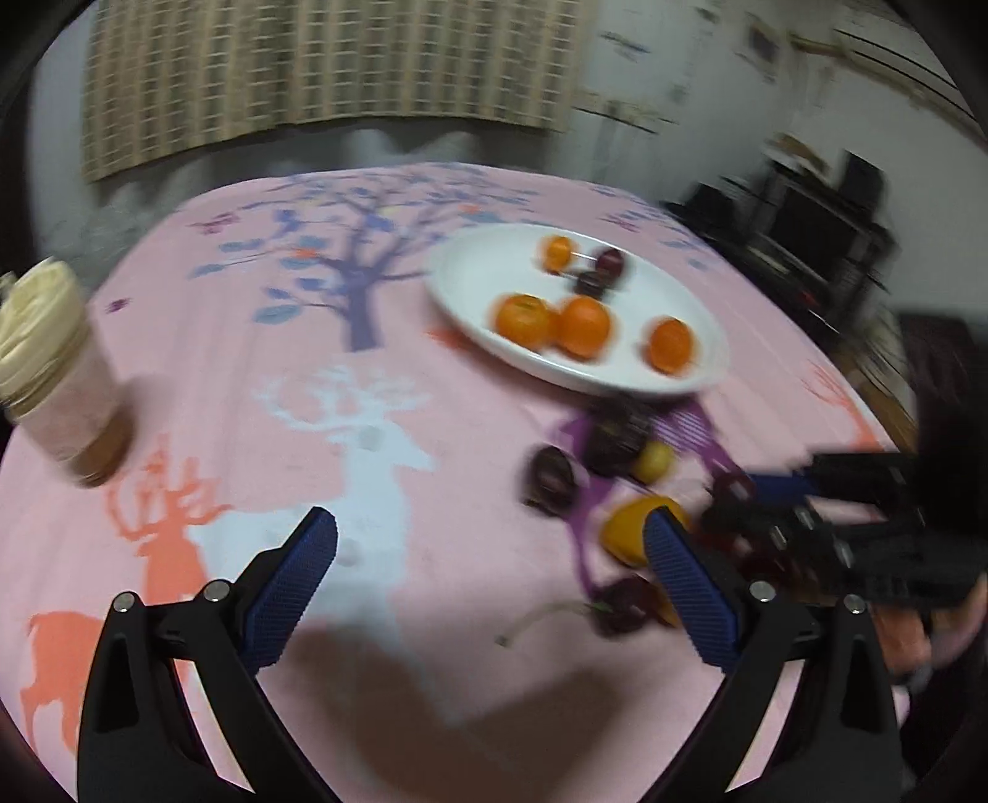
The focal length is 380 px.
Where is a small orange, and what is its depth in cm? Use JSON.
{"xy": [585, 319], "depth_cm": 24.1}
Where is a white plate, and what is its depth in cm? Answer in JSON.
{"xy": [485, 263], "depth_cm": 33.5}
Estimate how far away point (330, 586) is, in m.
0.141
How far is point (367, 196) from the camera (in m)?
0.451
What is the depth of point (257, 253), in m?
0.321
